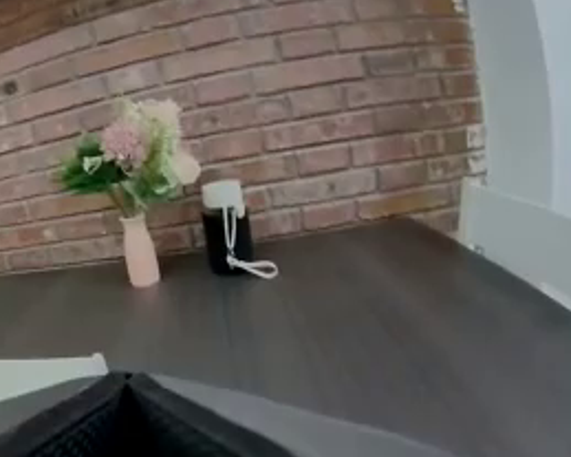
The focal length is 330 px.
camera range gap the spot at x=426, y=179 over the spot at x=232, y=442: 73 centimetres
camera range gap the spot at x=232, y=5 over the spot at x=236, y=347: 19 centimetres
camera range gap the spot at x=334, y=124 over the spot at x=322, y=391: 37 centimetres
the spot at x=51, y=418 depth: 6 centimetres
